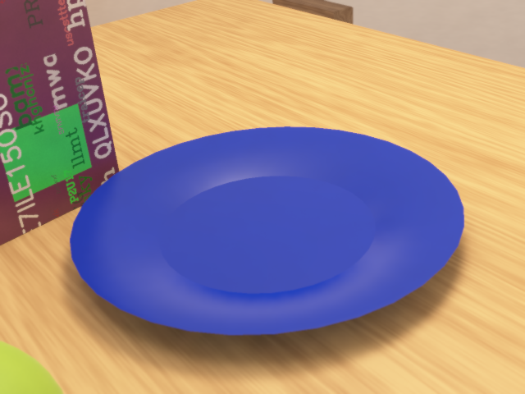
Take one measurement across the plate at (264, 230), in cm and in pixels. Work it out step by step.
Physical size ≈ 18.8 cm
Edge pixels: (69, 240), (464, 221)
Apparent size = sqrt((464 - 69)^2 + (240 - 221)^2) = 395 px
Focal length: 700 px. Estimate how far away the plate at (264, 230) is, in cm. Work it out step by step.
Depth = focal length * physical size / apparent size = 700 * 18.8 / 395 = 33.3 cm
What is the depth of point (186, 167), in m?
0.408
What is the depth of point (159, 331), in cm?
30.1
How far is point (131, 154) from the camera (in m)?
0.456
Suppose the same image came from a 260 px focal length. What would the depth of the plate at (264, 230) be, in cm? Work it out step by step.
Depth = focal length * physical size / apparent size = 260 * 18.8 / 395 = 12.4 cm
